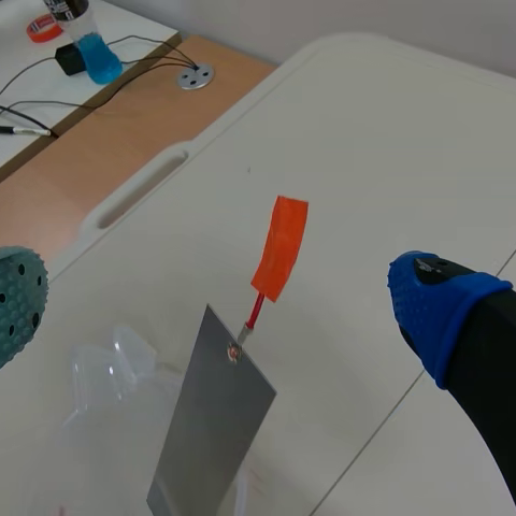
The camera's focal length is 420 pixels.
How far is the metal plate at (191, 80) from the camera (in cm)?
84.0
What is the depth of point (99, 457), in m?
0.266
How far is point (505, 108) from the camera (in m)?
0.345
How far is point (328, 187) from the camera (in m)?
0.342
